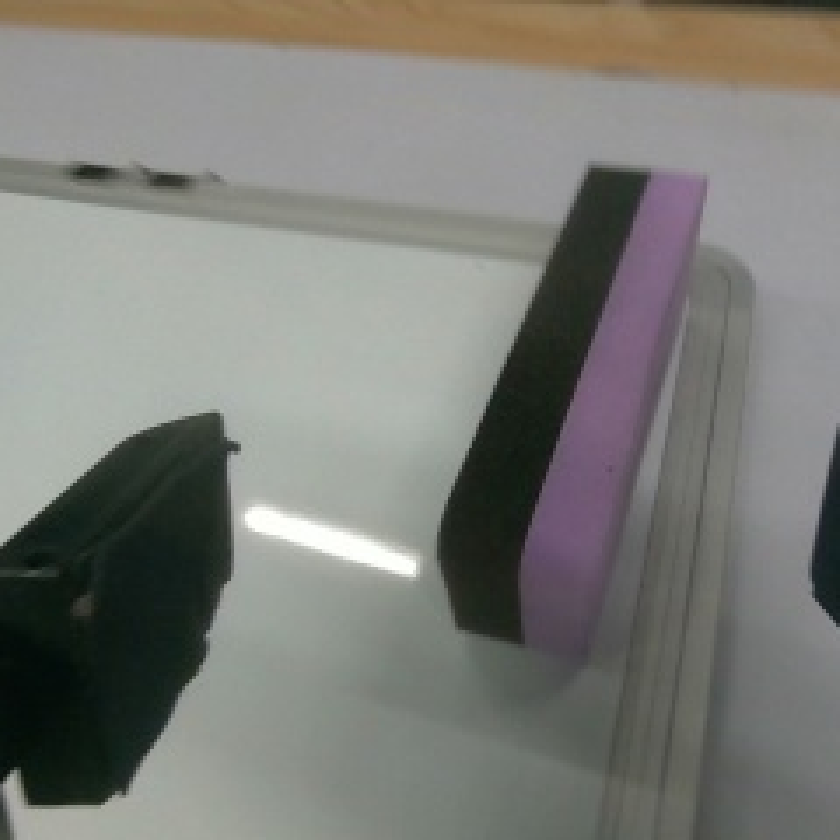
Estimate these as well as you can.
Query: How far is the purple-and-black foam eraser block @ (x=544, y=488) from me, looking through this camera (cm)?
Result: around 13.4 centimeters
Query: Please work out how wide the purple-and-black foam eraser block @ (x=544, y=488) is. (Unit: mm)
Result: around 29 millimeters
